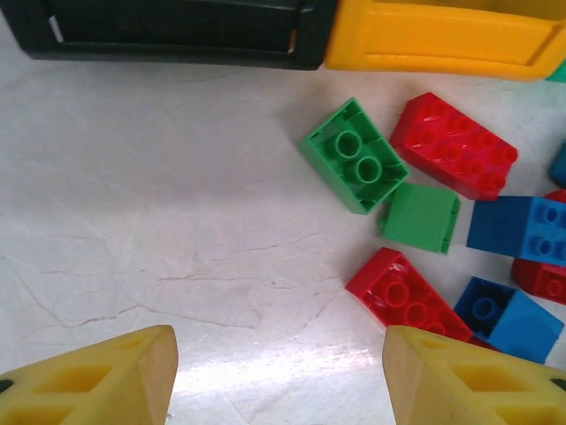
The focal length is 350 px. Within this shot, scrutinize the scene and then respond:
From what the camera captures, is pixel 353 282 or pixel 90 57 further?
pixel 353 282

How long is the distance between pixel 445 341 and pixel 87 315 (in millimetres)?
159

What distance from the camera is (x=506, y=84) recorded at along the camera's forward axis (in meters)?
0.208

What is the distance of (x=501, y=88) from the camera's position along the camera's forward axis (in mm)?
207

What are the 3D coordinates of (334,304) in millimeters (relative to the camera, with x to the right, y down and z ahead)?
(31, 50, 193)

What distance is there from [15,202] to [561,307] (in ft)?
1.050

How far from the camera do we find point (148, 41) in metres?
0.135

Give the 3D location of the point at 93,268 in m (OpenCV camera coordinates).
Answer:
(-0.089, 0.027, 0.167)

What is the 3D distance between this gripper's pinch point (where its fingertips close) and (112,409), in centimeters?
4.5

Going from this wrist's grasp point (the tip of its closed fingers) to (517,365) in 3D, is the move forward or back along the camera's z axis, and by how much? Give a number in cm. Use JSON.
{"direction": "back", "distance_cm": 2.5}

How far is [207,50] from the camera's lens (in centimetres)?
14.1

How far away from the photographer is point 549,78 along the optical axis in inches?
7.03

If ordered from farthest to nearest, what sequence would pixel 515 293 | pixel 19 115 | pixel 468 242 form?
pixel 468 242
pixel 515 293
pixel 19 115

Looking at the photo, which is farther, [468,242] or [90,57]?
[468,242]

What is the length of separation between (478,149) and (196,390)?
0.642 feet

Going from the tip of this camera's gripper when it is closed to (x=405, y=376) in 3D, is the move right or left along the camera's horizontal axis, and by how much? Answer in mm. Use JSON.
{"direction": "right", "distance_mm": 29}

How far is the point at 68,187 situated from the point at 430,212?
0.176m

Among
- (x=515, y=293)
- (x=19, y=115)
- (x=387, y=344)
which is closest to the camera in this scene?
(x=387, y=344)

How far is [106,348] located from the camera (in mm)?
75

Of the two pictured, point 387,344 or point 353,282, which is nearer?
point 387,344

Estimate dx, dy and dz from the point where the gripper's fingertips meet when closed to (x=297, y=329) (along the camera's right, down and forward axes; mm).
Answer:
(10, 28, 96)

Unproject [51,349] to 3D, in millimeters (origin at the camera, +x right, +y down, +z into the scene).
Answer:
(-108, 65, 165)

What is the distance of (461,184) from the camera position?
0.189 meters

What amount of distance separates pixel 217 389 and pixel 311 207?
10.8 cm

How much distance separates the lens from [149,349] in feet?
0.246

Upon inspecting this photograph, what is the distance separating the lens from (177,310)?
0.176 metres

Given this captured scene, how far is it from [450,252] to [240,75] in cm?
15.6
